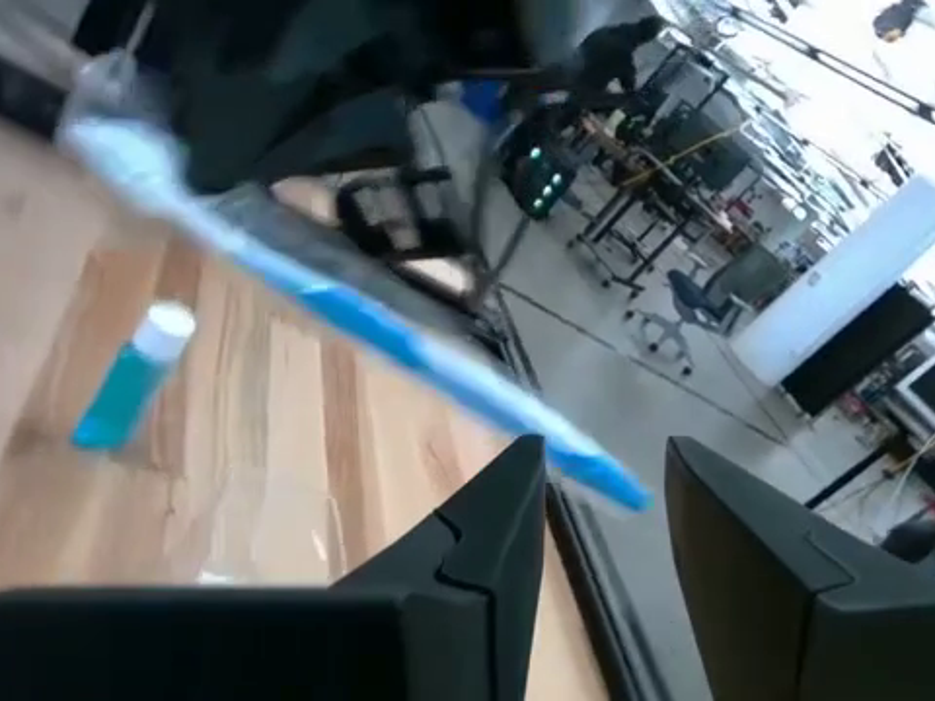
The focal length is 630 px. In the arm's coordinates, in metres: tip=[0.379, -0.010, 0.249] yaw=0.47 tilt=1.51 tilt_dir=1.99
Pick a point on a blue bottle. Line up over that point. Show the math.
Blue bottle: pixel (149, 357)
Going straight down, the gripper lands: below the image
Error right in the image ≈ -0.113 m
Error up in the image ≈ 0.193 m
Image right, in the arm's axes = (cos(yaw), sin(yaw)) = (cos(0.47), sin(0.47)) = (0.892, 0.453)
Image up, in the arm's axes = (-sin(yaw), cos(yaw)) = (-0.453, 0.892)
Move = error right × image right + error up × image up = -0.113 × (0.892, 0.453) + 0.193 × (-0.453, 0.892) = (-0.188, 0.121) m
Target = tip + move = (0.379, -0.010) + (-0.188, 0.121) = (0.191, 0.111) m
Distance to move = √((-0.188)² + 0.121²) = 0.224 m
Lined up already (within 0.02 m)? 0.224 ≥ 0.02, so no
